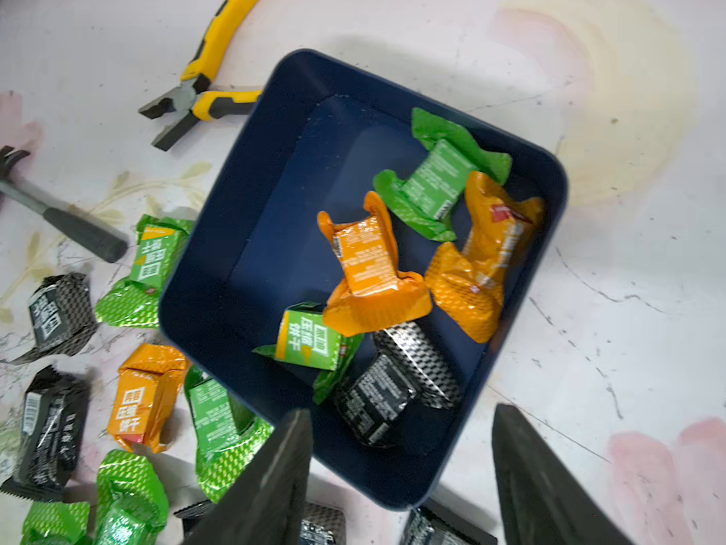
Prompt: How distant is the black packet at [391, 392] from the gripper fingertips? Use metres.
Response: 0.12 m

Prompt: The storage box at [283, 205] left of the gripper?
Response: yes

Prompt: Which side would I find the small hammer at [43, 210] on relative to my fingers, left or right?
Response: left

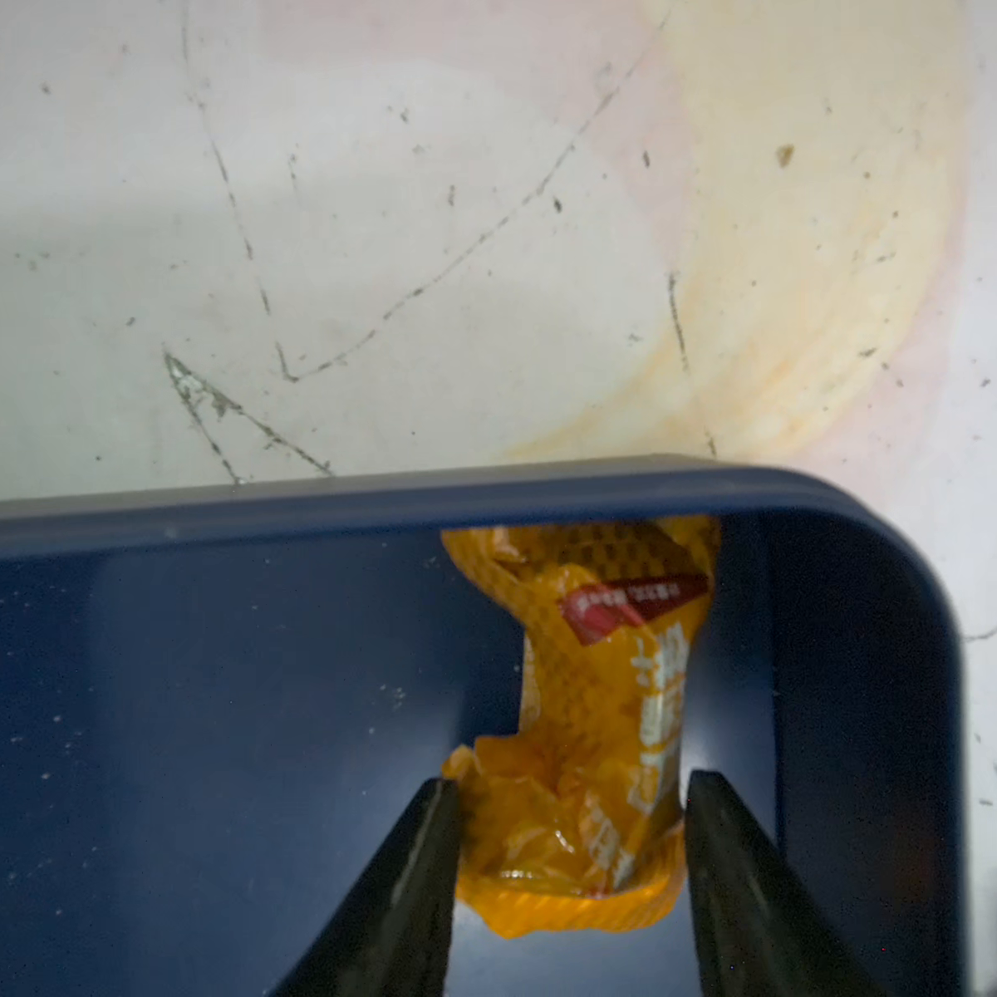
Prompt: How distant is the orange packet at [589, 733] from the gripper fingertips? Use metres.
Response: 0.01 m

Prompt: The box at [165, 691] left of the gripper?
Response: yes

